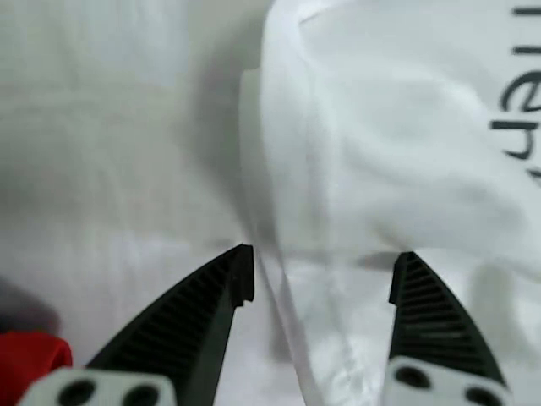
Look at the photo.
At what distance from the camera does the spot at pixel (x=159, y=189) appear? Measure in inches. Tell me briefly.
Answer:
The range from the camera to the spot at pixel (x=159, y=189) is 5.0 inches.
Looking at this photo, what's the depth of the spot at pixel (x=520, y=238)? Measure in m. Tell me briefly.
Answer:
The estimated depth of the spot at pixel (x=520, y=238) from the camera is 0.126 meters.
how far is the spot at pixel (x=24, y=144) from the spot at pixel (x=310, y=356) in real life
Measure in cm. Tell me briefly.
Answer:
Going straight from the spot at pixel (x=310, y=356) to the spot at pixel (x=24, y=144) covers 12.6 centimeters.
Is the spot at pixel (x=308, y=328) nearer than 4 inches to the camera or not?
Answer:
No.
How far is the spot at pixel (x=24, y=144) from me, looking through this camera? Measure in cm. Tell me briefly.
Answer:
The spot at pixel (x=24, y=144) appears at a camera distance of 12.1 centimeters.
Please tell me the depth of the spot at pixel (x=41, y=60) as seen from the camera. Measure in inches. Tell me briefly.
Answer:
The range from the camera to the spot at pixel (x=41, y=60) is 4.4 inches.
